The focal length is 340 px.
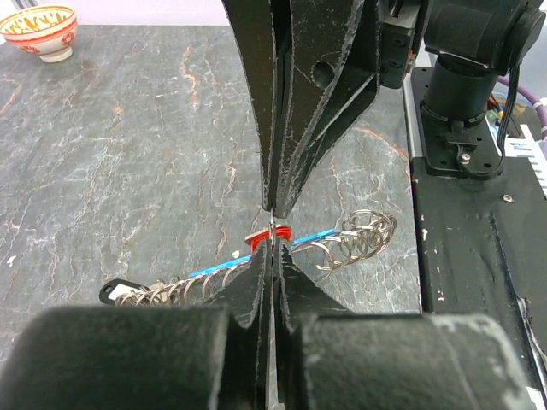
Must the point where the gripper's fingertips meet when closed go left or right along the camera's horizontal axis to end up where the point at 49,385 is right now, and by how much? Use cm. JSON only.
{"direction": "left", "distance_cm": 1.8}

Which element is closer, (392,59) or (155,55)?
(392,59)

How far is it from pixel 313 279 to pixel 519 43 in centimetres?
25.2

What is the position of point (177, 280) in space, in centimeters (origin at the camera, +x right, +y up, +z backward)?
(-8.2, -6.1, -27.2)

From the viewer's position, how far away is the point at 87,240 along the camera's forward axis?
30.5 centimetres

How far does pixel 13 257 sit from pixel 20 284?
1.36 inches

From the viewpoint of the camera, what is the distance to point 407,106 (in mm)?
402

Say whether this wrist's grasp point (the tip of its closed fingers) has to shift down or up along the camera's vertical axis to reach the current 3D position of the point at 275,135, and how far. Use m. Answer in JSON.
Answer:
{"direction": "up", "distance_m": 0.047}

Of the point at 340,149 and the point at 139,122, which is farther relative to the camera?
the point at 139,122

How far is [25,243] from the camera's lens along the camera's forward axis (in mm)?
307

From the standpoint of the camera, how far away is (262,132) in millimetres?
140

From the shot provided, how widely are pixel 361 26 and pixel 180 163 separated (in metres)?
0.285

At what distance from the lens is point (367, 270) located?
10.59 inches

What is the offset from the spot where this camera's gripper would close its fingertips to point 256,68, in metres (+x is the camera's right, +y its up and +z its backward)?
(-0.006, 0.068, 0.028)

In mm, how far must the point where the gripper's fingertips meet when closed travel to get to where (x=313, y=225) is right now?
154

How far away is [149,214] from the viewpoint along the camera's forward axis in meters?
0.320

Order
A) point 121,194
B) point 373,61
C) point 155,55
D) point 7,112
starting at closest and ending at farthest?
point 373,61
point 121,194
point 7,112
point 155,55

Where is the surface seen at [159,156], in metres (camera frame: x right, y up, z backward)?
(-0.133, 0.055, -0.374)

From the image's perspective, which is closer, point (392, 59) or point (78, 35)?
point (392, 59)

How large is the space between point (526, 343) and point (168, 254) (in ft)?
0.904

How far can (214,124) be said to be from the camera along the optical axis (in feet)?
1.334

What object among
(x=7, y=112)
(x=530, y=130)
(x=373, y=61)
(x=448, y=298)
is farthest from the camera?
(x=7, y=112)

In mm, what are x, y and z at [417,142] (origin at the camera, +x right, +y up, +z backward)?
(150, 69, -360)

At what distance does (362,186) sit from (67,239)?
0.282m

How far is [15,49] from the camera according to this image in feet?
1.918

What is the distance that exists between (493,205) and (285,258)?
0.260 meters

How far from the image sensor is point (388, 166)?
34.3 centimetres
